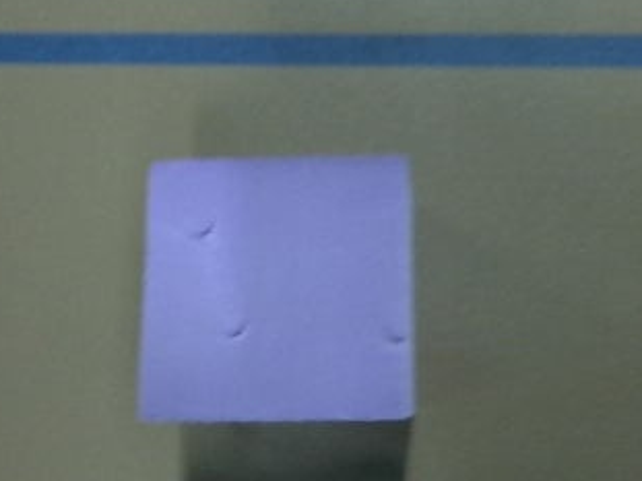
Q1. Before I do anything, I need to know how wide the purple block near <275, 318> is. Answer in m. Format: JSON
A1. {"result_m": 0.060}

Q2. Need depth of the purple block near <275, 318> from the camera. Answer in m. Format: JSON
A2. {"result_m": 0.214}

